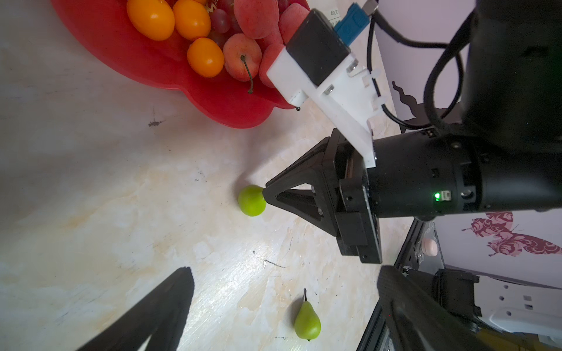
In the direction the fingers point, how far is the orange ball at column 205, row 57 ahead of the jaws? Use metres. 0.144 m.
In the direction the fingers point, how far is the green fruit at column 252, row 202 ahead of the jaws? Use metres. 0.106 m.
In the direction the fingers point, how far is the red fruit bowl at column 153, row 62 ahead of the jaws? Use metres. 0.114 m.
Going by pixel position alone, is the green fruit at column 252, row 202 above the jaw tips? Yes.
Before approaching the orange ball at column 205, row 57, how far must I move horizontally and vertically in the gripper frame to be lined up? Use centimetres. Left by 7.0 cm, then up by 9.1 cm.
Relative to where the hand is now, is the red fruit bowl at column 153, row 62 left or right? Left.
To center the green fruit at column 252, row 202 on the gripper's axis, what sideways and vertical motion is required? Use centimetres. Left by 3.0 cm, then down by 3.4 cm.
